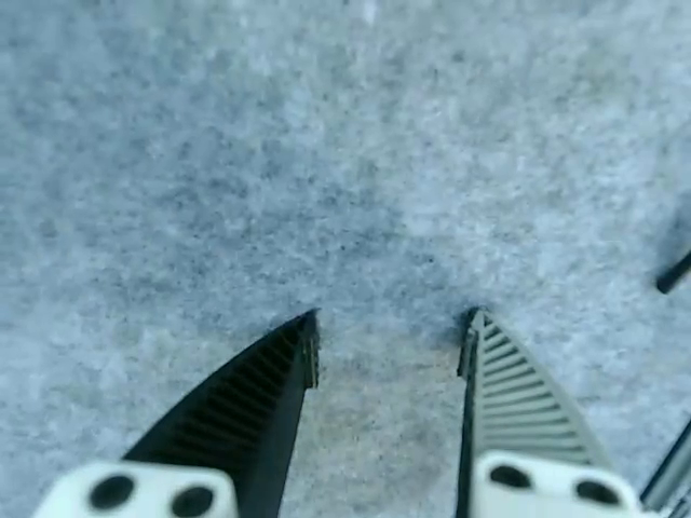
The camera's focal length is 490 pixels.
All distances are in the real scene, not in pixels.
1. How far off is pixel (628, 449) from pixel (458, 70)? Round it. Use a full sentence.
In the real scene, pixel (458, 70) and pixel (628, 449) are separated by 13 centimeters, point to point.
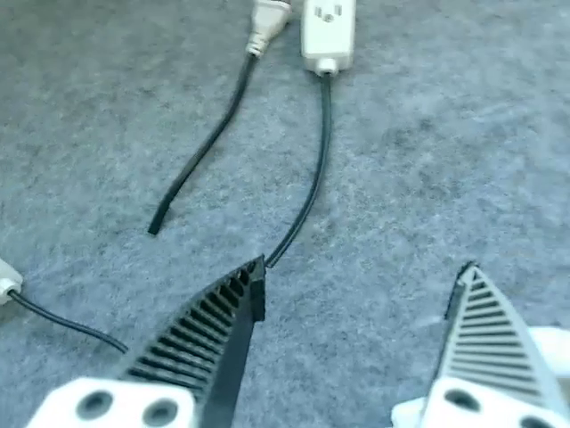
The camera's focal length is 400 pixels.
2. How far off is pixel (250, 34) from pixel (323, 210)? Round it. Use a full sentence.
In the real scene, pixel (323, 210) and pixel (250, 34) are separated by 13 centimeters, point to point.
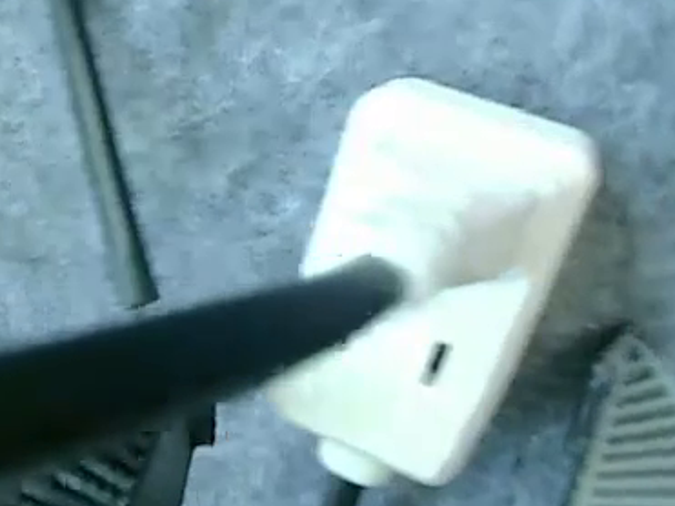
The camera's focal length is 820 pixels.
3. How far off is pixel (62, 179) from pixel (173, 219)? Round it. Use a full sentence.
In the real scene, pixel (173, 219) and pixel (62, 179) are separated by 2 centimeters, point to point.
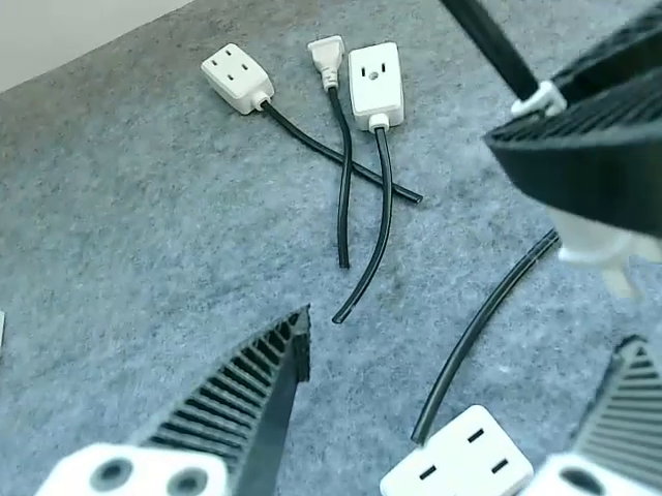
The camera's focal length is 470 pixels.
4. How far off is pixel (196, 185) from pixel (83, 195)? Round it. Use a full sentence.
In the real scene, pixel (83, 195) and pixel (196, 185) are separated by 8 centimeters, point to point.
